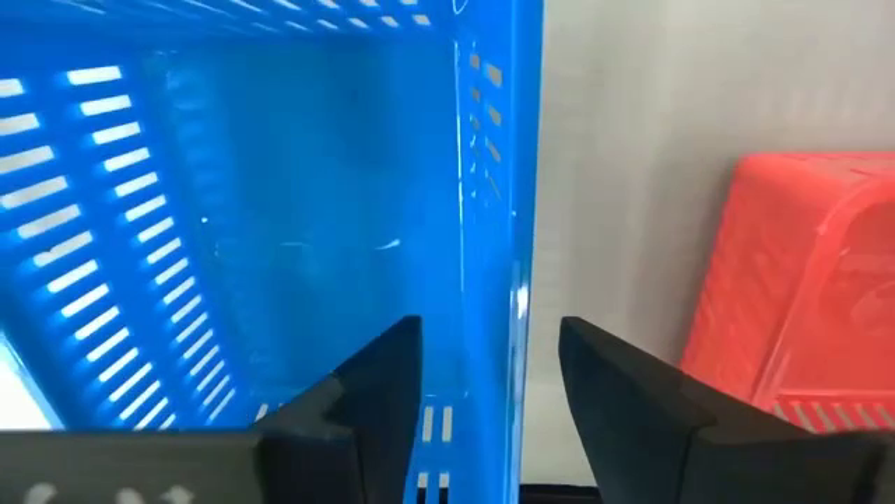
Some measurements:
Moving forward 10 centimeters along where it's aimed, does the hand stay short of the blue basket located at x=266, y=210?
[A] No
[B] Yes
[A] No
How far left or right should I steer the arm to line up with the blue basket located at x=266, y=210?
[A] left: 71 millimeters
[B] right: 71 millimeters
[A] left: 71 millimeters
